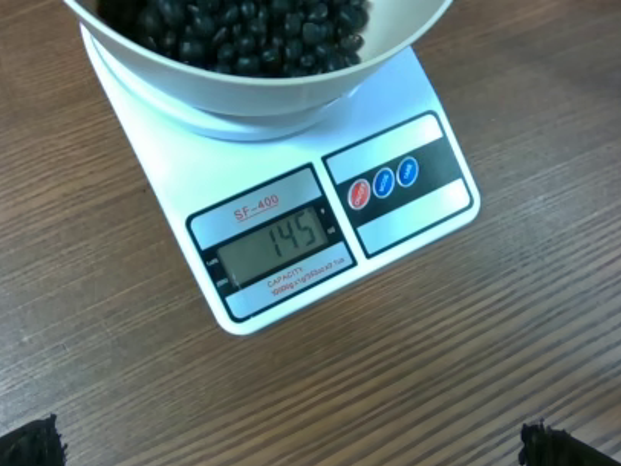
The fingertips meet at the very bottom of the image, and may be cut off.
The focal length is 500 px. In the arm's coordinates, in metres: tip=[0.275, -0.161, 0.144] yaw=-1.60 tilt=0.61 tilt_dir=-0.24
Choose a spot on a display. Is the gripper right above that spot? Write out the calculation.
Display: at (280, 252)
Spot straight below the gripper: (256, 385)
Offset right in the image ≈ 0.009 m
Offset up in the image ≈ 0.064 m
Image right, in the arm's axes = (cos(yaw), sin(yaw)) = (cos(-1.60), sin(-1.60)) = (-0.029, -1.000)
Image up, in the arm's axes = (-sin(yaw), cos(yaw)) = (1.000, -0.029)
Move = offset right * image right + offset up * image up = 0.009 * (-0.029, -1.000) + 0.064 * (1.000, -0.029) = (0.064, -0.011) m
New position = tip + move = (0.275, -0.161) + (0.064, -0.011) = (0.339, -0.172) m
Length of the move = sqrt(0.064^2 + (-0.011)^2) = 0.065 m
Lined up (within 0.02 m)? 0.065 >= 0.02, so no
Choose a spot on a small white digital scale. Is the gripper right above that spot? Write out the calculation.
Small white digital scale: at (418, 129)
Spot straight below the gripper: (256, 385)
Offset right in the image ≈ 0.078 m
Offset up in the image ≈ 0.131 m
Image right, in the arm's axes = (cos(yaw), sin(yaw)) = (cos(-1.60), sin(-1.60)) = (-0.029, -1.000)
Image up, in the arm's axes = (-sin(yaw), cos(yaw)) = (1.000, -0.029)
Move = offset right * image right + offset up * image up = 0.078 * (-0.029, -1.000) + 0.131 * (1.000, -0.029) = (0.129, -0.082) m
New position = tip + move = (0.275, -0.161) + (0.129, -0.082) = (0.404, -0.243) m
Length of the move = sqrt(0.129^2 + (-0.082)^2) = 0.153 m
Lined up (within 0.02 m)? 0.153 >= 0.02, so no
